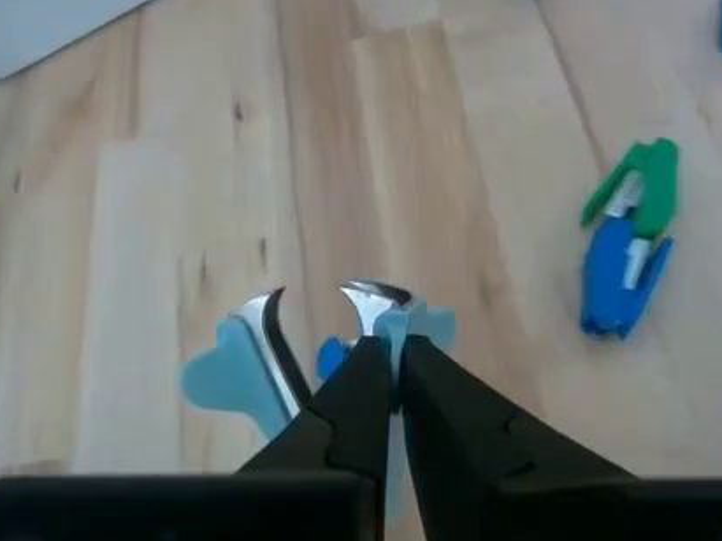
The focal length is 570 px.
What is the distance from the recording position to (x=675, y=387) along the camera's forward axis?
0.187 meters

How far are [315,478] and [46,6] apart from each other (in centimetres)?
33.0

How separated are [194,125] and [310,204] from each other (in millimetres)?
77

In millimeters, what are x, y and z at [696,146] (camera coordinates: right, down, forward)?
(128, -47, 219)

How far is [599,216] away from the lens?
213mm

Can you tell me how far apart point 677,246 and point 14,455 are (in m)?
0.263

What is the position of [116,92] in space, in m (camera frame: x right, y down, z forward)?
(-0.126, -0.092, 0.288)

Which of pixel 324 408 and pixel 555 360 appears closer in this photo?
pixel 324 408

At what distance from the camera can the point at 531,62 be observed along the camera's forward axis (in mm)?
248

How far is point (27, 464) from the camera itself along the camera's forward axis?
21.7 centimetres

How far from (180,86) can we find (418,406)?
0.246m

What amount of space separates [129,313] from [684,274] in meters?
0.213

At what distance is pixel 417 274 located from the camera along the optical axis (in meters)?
0.219

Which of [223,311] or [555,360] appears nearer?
[555,360]

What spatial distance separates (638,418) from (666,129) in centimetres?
11.4

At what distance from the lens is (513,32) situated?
256 millimetres

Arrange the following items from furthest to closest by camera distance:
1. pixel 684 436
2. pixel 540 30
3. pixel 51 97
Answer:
pixel 51 97 > pixel 540 30 > pixel 684 436

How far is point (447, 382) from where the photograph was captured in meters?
0.085

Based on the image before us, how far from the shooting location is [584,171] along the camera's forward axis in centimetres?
22.3

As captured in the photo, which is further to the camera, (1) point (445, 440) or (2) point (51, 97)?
(2) point (51, 97)

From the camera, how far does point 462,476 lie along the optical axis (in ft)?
0.225

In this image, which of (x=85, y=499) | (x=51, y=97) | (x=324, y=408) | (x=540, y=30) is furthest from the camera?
(x=51, y=97)

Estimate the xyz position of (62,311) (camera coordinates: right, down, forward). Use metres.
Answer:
(-0.129, 0.018, 0.242)
